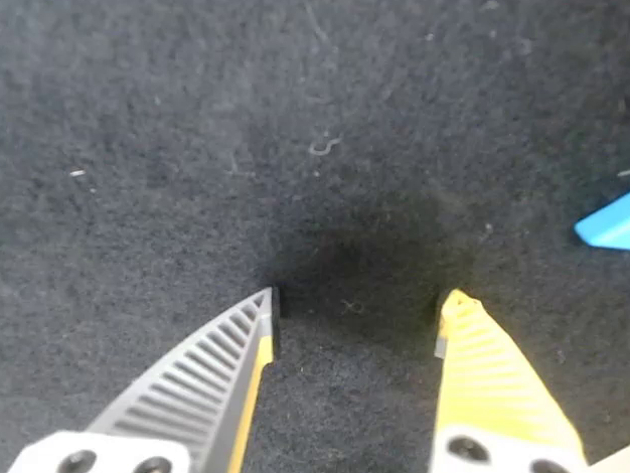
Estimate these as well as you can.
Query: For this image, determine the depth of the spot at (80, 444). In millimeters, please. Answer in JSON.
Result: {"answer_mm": 70}
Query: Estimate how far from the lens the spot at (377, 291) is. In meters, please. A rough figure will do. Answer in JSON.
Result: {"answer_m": 0.11}
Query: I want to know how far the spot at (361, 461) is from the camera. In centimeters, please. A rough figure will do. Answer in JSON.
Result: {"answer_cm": 15}
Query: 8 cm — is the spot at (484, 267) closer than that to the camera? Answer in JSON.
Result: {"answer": false}
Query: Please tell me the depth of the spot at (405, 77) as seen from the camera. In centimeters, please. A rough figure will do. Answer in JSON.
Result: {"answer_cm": 8}
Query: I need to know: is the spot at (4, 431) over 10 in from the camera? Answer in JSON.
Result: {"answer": false}
